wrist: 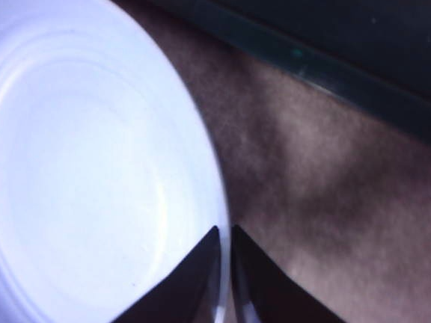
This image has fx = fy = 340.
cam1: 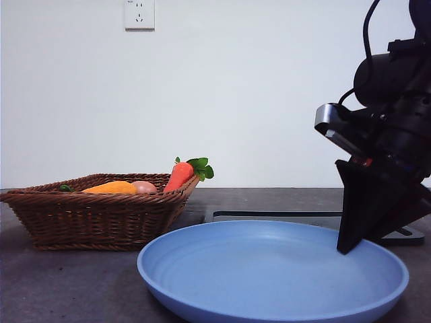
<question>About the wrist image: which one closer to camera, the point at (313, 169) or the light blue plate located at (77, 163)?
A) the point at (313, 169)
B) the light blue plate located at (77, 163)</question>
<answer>A)</answer>
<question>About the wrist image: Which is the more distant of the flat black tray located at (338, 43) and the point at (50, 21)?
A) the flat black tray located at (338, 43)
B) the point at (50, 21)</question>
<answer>B)</answer>
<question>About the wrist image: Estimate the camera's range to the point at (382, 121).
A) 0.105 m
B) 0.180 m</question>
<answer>A)</answer>
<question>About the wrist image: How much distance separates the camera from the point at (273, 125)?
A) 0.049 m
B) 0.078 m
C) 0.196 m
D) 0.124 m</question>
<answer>D)</answer>
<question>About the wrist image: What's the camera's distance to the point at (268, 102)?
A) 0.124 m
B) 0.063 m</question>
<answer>A)</answer>
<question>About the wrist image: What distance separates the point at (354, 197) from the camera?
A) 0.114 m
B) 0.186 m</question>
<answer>A)</answer>
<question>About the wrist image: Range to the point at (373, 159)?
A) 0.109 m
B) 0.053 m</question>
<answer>A)</answer>
